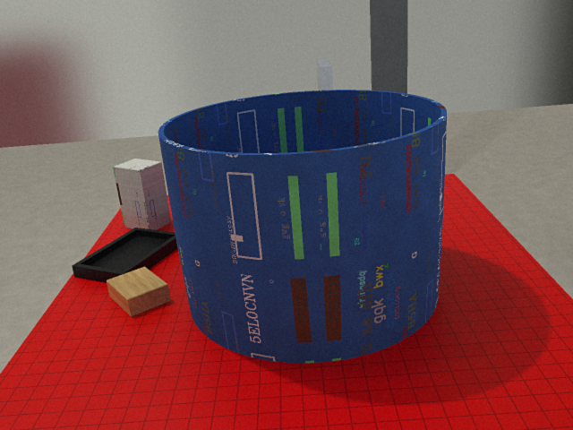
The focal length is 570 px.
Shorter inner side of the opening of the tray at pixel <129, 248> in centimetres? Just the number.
6
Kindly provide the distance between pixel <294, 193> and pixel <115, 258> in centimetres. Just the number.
34
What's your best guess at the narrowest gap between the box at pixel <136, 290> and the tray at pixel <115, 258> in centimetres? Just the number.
1
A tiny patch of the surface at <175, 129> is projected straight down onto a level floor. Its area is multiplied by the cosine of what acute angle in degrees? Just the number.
90
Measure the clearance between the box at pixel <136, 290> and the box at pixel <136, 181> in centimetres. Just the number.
14
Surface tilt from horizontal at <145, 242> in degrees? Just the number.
0
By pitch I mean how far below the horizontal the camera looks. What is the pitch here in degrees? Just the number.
22
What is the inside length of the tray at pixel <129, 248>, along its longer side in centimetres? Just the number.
10
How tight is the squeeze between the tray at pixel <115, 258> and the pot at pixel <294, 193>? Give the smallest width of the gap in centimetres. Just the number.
7
